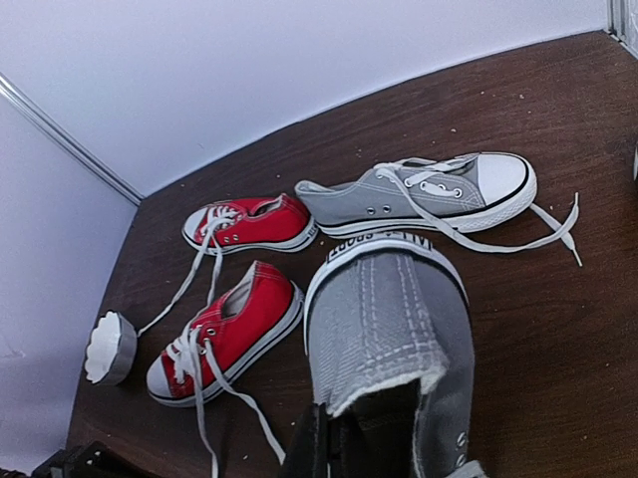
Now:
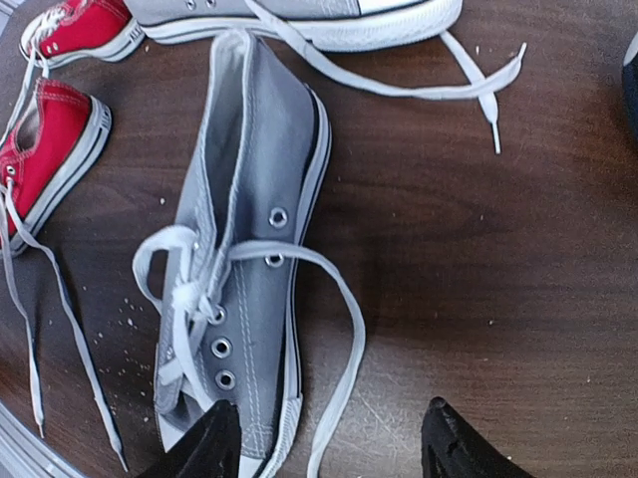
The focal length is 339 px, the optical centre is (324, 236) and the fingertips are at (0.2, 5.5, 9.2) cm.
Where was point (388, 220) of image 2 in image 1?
[530, 326]
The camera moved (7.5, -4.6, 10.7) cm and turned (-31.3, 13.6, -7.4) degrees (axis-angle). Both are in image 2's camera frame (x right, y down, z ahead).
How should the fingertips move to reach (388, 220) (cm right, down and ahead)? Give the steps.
Match in image 1: (530, 326)
Lens distortion: too large to triangulate
Depth ≈ 17.8 cm
Right of the camera = (x - centre x) * depth / focal length = (388 - 324) * 17.8 / 339 = 3.4 cm
Down from the camera = (y - centre y) * depth / focal length = (220 - 236) * 17.8 / 339 = -0.8 cm
From the fingertips = (right, down, depth) - fingertips = (3.4, -0.8, 17.8) - (0.2, 5.5, 9.2) = (3.2, -6.3, 8.6) cm
If I closed now, would that point be between the fingertips? no
